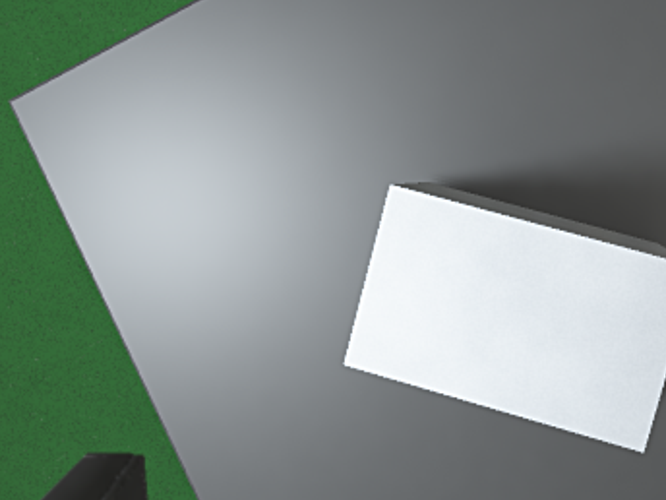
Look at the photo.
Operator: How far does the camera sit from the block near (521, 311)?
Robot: 0.268 metres
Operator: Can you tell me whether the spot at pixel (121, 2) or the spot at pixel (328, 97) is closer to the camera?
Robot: the spot at pixel (328, 97)
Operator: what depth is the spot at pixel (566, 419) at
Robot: 0.268 metres
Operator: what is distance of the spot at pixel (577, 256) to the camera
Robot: 0.263 metres
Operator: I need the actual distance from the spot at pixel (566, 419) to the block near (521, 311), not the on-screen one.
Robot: 0.035 metres
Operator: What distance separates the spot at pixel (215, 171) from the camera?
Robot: 0.384 metres
